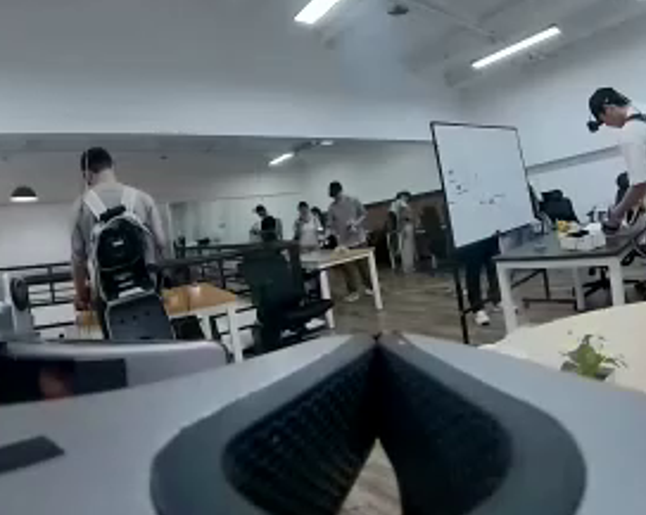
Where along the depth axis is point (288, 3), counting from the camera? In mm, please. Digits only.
3056

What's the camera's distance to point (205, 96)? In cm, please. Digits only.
315.6

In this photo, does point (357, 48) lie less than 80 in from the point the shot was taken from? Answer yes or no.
no

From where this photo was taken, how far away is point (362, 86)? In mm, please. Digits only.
4018

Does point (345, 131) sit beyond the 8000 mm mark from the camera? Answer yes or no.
no

